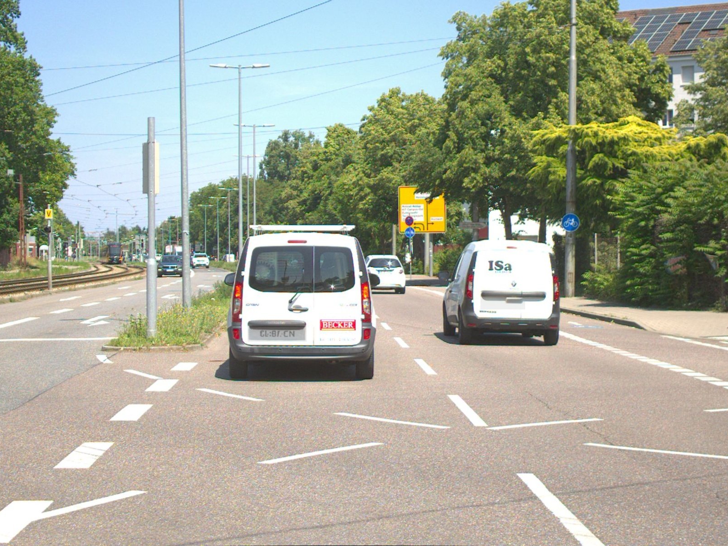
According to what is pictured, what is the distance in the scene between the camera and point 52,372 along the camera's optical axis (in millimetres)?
19442

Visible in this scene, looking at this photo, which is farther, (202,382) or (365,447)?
(202,382)

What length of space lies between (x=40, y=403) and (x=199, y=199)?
1679cm

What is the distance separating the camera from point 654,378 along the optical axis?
63.6ft

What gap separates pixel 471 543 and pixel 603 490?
2.01m

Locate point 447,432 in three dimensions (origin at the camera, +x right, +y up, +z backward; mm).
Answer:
(716, -1350, -13319)

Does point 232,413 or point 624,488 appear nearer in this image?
point 624,488

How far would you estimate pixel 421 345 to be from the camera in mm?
25915

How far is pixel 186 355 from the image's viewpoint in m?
22.4

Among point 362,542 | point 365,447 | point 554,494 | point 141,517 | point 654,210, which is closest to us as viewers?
point 362,542

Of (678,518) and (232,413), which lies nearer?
(678,518)

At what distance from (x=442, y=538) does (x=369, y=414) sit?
21.0 feet

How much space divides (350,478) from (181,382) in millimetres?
7717

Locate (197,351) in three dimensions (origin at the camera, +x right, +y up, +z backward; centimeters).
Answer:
(-251, -118, -2355)

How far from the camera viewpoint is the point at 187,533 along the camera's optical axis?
832 cm

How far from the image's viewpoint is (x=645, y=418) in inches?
575

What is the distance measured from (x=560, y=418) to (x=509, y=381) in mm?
4169

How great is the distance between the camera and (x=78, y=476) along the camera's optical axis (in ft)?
35.3

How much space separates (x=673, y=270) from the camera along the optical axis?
140 ft

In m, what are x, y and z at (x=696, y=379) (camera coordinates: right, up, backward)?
(4.12, -1.31, -19.42)

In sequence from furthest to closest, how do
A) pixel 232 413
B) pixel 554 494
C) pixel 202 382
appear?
pixel 202 382, pixel 232 413, pixel 554 494

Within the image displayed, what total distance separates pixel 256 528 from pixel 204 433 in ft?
15.1

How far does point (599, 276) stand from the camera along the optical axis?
164 feet
